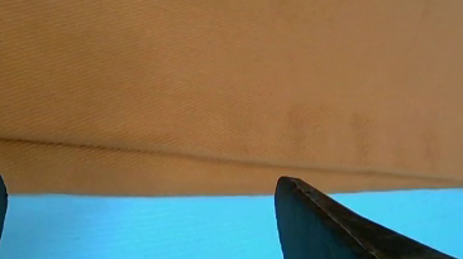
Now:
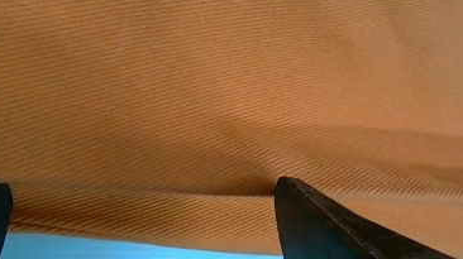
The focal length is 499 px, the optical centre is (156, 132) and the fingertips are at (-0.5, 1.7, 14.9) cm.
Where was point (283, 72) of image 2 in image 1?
[142, 10]
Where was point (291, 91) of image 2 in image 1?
[155, 29]
